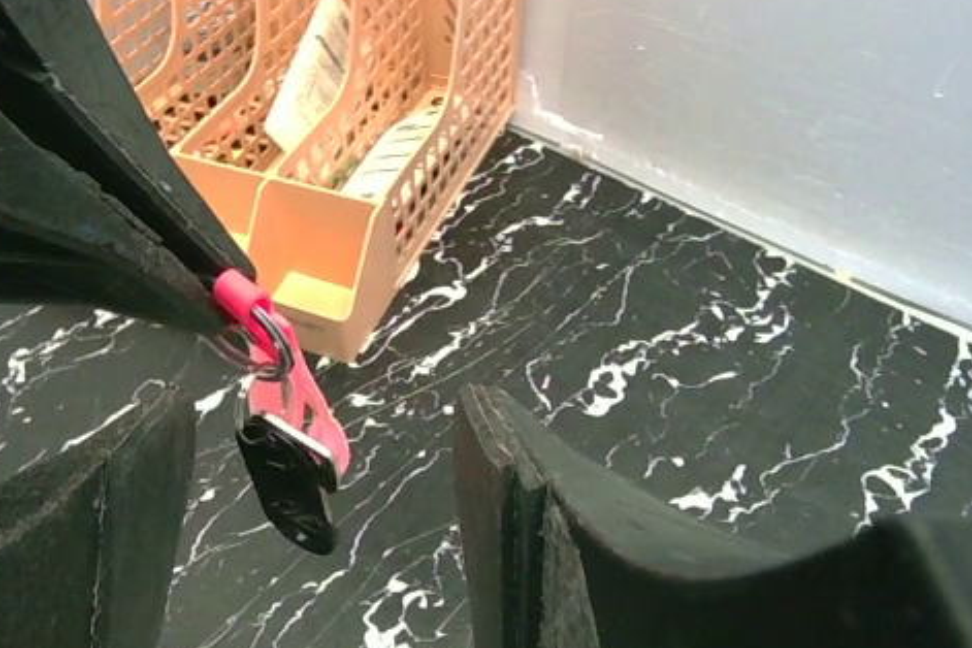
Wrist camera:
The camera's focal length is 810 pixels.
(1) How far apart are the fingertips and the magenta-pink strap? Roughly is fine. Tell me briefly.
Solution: That's about 1 inch.
